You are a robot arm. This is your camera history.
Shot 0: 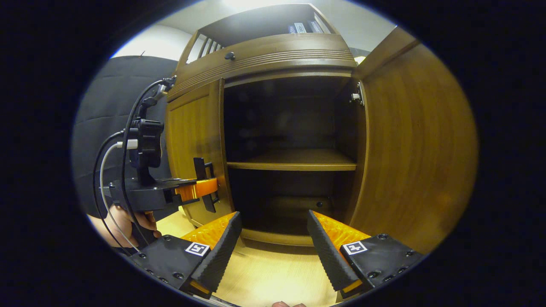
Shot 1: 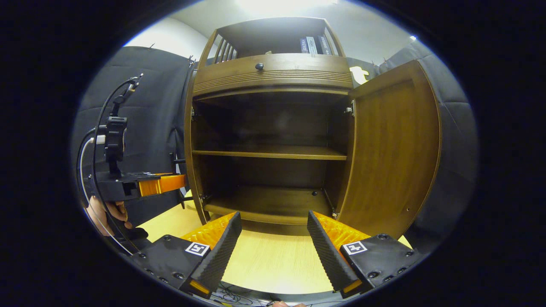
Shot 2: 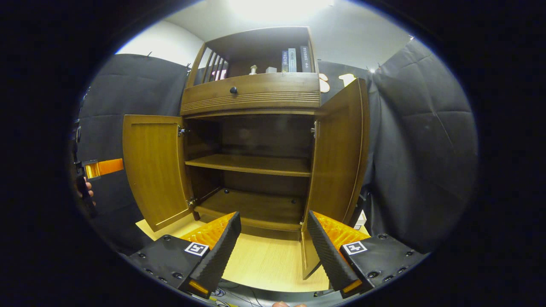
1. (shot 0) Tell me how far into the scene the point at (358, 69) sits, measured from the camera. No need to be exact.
By my estimate, the point at (358, 69) is 17 centimeters from the camera.
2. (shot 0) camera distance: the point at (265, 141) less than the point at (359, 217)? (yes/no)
no
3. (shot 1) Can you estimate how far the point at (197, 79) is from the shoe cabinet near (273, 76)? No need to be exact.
The straight-line distance between the shoe cabinet near (273, 76) and the point at (197, 79) is 29 centimeters.
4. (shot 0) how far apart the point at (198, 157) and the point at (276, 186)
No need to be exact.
Going straight from the point at (198, 157) to the point at (276, 186) covers 45 centimeters.
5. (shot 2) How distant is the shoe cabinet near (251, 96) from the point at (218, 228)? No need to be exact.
Going straight from the point at (218, 228) to the shoe cabinet near (251, 96) covers 42 centimeters.
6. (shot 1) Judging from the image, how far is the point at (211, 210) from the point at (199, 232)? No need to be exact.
A straight line from the point at (211, 210) to the point at (199, 232) would be 49 centimeters long.
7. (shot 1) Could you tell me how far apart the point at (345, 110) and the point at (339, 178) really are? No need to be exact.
The 3D distance between the point at (345, 110) and the point at (339, 178) comes to 26 centimeters.
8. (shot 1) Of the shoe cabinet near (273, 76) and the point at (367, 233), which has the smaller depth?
In the depth comparison of the shoe cabinet near (273, 76) and the point at (367, 233), the closer one is the point at (367, 233).
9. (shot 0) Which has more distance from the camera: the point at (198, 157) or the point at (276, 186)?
As for the point at (276, 186) and the point at (198, 157), the farther away is the point at (276, 186).
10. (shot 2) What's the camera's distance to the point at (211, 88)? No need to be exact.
Measured from the camera, the point at (211, 88) is 42 centimeters away.
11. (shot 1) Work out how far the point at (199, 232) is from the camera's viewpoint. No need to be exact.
Measured from the camera, the point at (199, 232) is 9 centimeters away.
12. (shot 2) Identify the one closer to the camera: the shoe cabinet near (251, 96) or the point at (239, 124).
From the camera's viewpoint, the closer of the shoe cabinet near (251, 96) and the point at (239, 124) is the shoe cabinet near (251, 96).
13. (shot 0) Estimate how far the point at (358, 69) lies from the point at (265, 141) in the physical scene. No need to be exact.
As the crow flies, the point at (265, 141) to the point at (358, 69) is 51 centimeters.
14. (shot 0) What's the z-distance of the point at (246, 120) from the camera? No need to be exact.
From where the picture was taken, the point at (246, 120) is about 62 centimeters away.
